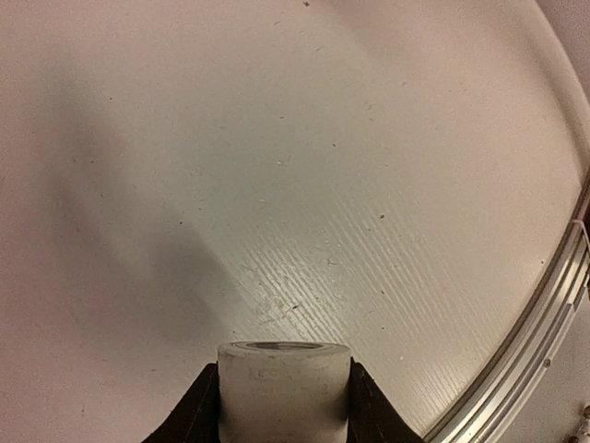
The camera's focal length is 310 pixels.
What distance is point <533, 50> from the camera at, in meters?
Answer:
Around 0.292 meters.
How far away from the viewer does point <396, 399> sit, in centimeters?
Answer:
Around 20.4 centimeters.
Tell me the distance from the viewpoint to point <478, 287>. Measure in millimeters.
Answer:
Around 230 millimeters.
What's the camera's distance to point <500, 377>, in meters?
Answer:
Around 0.225 meters.
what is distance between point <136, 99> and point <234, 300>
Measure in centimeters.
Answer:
Around 13.3 centimeters.
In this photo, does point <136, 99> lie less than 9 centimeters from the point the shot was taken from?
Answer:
No.
